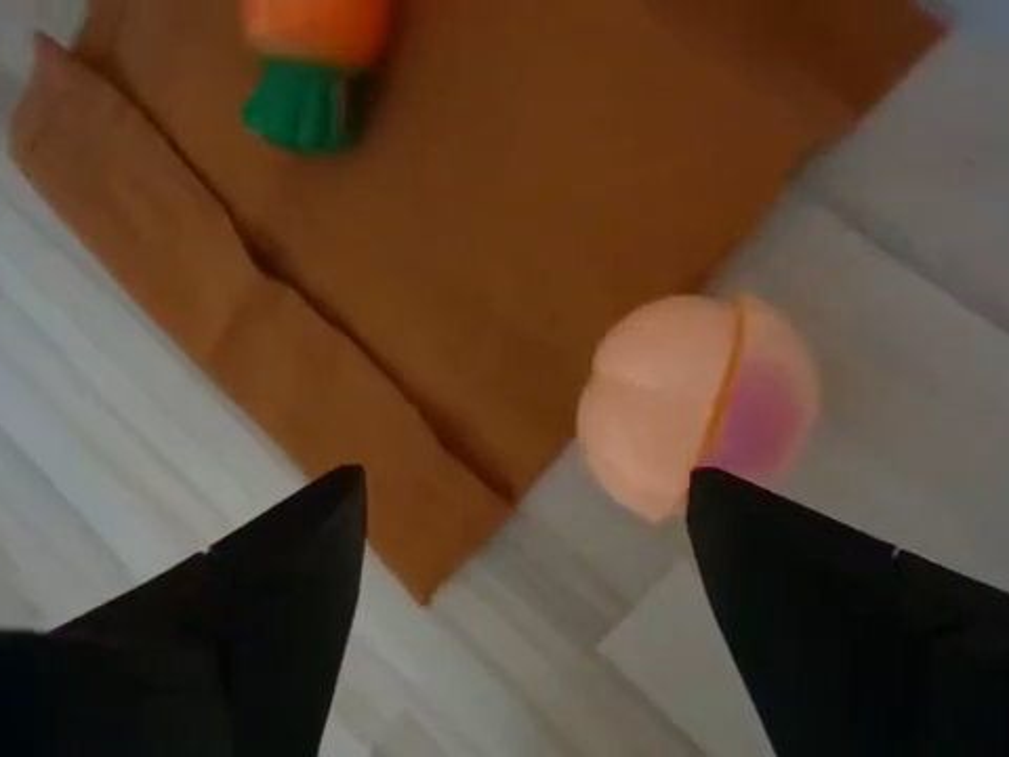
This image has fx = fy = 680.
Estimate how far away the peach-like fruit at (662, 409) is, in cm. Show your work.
Actual size ~ 5.4 cm
Edges: (577, 435), (815, 363)
Apparent size = sqrt((815 - 577)**2 + (435 - 363)**2) = 249 px
Distance from the camera = focal length * actual size / apparent size = 680 * 5.4 / 249 = 14.7 cm
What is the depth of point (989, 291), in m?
0.151
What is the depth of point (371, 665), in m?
0.243
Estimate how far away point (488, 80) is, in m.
0.187
